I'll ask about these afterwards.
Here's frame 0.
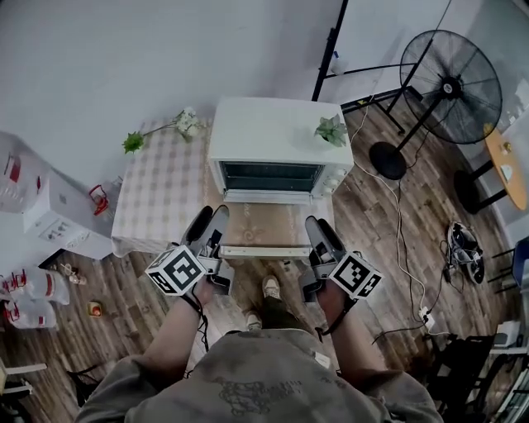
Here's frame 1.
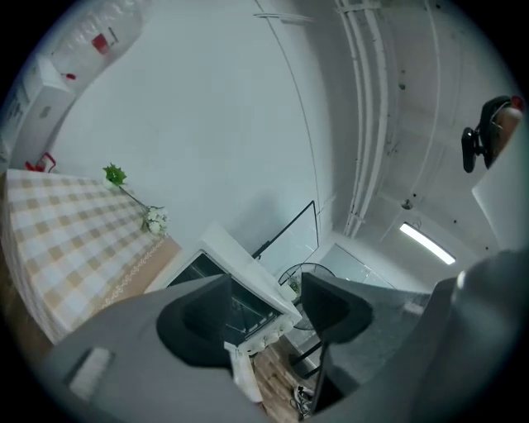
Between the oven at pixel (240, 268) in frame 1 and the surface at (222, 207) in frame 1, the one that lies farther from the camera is the surface at (222, 207) in frame 1.
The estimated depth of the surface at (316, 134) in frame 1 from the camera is 46in.
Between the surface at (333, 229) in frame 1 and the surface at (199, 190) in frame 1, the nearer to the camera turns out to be the surface at (199, 190) in frame 1.
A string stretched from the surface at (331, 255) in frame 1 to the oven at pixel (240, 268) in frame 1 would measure 119in.
